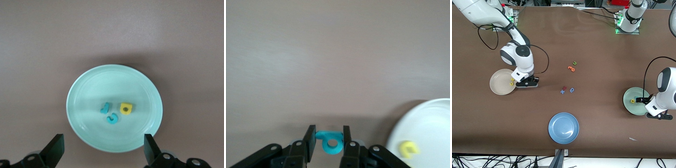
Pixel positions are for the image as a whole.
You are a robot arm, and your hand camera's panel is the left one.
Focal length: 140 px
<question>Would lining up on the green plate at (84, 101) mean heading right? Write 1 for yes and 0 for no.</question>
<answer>0</answer>
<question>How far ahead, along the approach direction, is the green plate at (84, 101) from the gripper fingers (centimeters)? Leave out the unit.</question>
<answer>13.3</answer>
